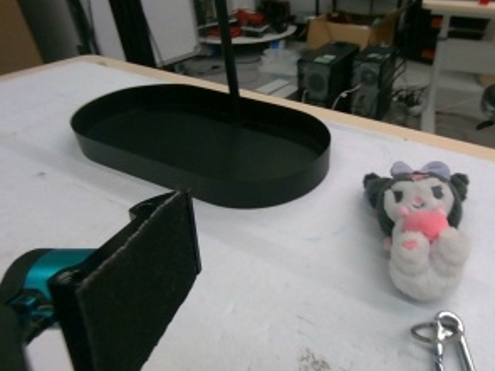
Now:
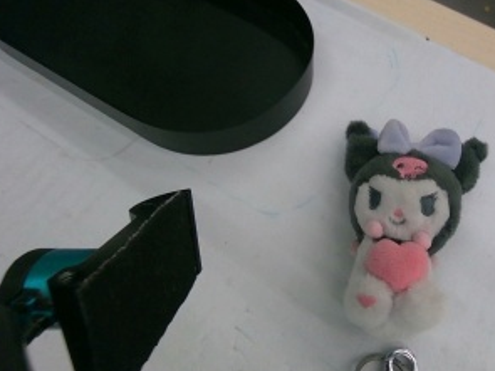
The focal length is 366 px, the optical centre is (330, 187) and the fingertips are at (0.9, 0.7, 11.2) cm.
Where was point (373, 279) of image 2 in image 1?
[411, 232]
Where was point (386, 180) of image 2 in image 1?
[404, 183]
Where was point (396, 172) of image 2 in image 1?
[409, 178]
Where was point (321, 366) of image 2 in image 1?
[379, 338]
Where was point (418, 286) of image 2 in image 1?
[447, 231]
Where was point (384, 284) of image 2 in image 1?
[421, 234]
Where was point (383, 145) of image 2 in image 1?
[394, 170]
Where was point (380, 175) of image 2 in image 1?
[398, 181]
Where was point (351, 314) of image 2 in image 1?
[398, 265]
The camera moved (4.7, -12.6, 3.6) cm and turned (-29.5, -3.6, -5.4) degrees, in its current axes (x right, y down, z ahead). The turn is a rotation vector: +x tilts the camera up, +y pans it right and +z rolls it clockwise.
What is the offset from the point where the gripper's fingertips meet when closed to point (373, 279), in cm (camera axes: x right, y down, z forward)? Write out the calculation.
In image 1: (411, 232)
Lens distortion: small
With the camera's turn undone = (411, 232) rotated by (29.5, 3.6, 5.4) degrees = (447, 45)
Parallax in y = 45 - 279 = -234 px
Pixels from centre = 45 - 187 = -142 px
Depth = (focal length * move down - pixels from centre * move ahead) / parallax = (366 * (-12.6) - (-142) * 3.6) / (-234) = (-4611.6 - (-511.2)) / (-234) = -4100.4 / (-234) = 17.5 cm
Right of the camera = (x - centre x) * depth / focal length = (373 - 330) * 17.5 / 366 = 2.1 cm
Down from the camera = (y - centre y) * depth / focal length = (279 - 187) * 17.5 / 366 = 4.4 cm
Offset = (right, down, depth) - fingertips = (2.1, 4.4, 17.5) - (0.9, 0.7, 11.2) = (1.2, 3.7, 6.3) cm
Between the fingers? no
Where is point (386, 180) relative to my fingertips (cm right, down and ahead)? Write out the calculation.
In image 1: (404, 183)
Lens distortion: small
With the camera's turn undone = (404, 183) rotated by (29.5, 3.6, 5.4) degrees = (452, -17)
Parallax in y = -17 - 180 = -197 px
Pixels from centre = -17 - 187 = -204 px
Depth = (focal length * move down - pixels from centre * move ahead) / parallax = (366 * (-12.6) - (-204) * 3.6) / (-197) = (-4611.6 - (-734.4)) / (-197) = -3877.2 / (-197) = 19.7 cm
Right of the camera = (x - centre x) * depth / focal length = (386 - 330) * 19.7 / 366 = 3.0 cm
Down from the camera = (y - centre y) * depth / focal length = (180 - 187) * 19.7 / 366 = -0.4 cm
Offset = (right, down, depth) - fingertips = (3.0, -0.4, 19.7) - (0.9, 0.7, 11.2) = (2.1, -1.1, 8.5) cm
Between the fingers? no
